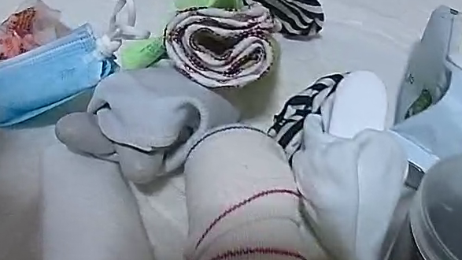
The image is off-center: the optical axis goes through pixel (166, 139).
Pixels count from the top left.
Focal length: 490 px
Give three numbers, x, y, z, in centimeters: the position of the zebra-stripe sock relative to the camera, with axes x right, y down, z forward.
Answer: (8.7, -9.5, 32.5)
